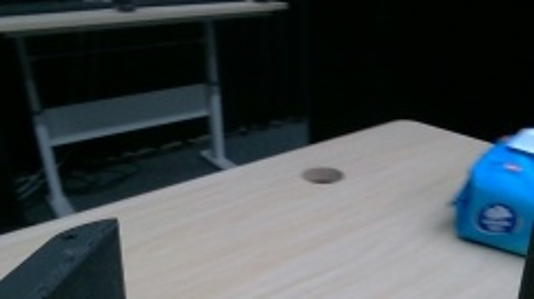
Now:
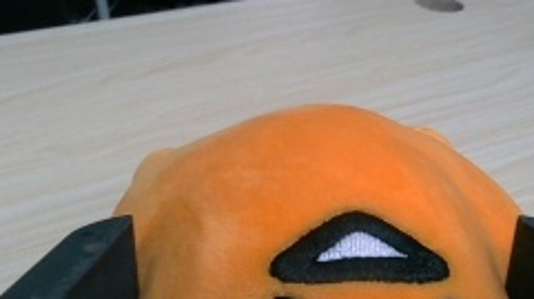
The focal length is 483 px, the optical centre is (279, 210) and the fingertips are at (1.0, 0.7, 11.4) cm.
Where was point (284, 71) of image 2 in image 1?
[179, 266]
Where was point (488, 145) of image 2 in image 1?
out of view
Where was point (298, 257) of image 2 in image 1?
out of view
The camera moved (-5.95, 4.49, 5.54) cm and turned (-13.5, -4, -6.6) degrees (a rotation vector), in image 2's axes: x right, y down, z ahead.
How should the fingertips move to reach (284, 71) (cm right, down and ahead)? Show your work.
Match in image 1: (179, 266)
Lens distortion: small
Corrected for the turn = (179, 266) rotated by (13.5, 4, 6.6) degrees = (214, 142)
Parallax in y = 142 - 71 = 71 px
Pixels from centre = 142 - 210 = -68 px
Depth = (focal length * move down - pixels from centre * move ahead) / parallax = (483 * 4.49 - (-68) * 5.54) / 71 = (2168.67 - (-376.72)) / 71 = 2545.39 / 71 = 35.9 cm
Right of the camera = (x - centre x) * depth / focal length = (284 - 279) * 35.9 / 483 = 0.4 cm
Down from the camera = (y - centre y) * depth / focal length = (71 - 210) * 35.9 / 483 = -10.3 cm
From the fingertips = (right, down, depth) - fingertips = (0.4, -10.3, 35.9) - (1.0, 0.7, 11.4) = (-0.6, -11.0, 24.5) cm
Would closing now pinch that exact spot? no
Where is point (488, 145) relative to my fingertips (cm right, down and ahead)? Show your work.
Match in image 1: out of view, so can't triangulate
Depth by eye ~ 29.2 cm
Right of the camera = (x - centre x) * depth / focal length = (488 - 279) * 29.2 / 483 = 12.6 cm
Down from the camera = (y - centre y) * depth / focal length = (145 - 210) * 29.2 / 483 = -3.9 cm
From the fingertips = (right, down, depth) - fingertips = (12.6, -3.9, 29.2) - (1.0, 0.7, 11.4) = (11.6, -4.6, 17.8) cm
Would closing now pinch that exact spot? no
